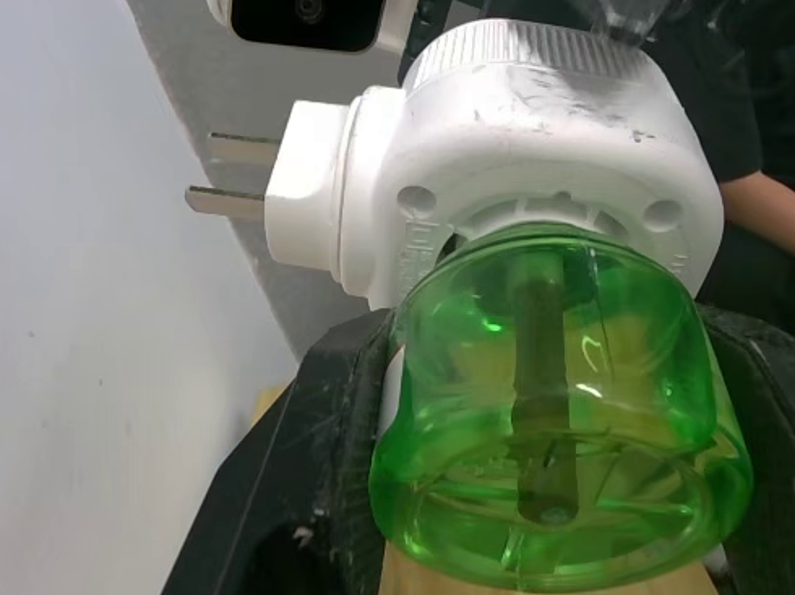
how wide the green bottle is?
0.040 meters
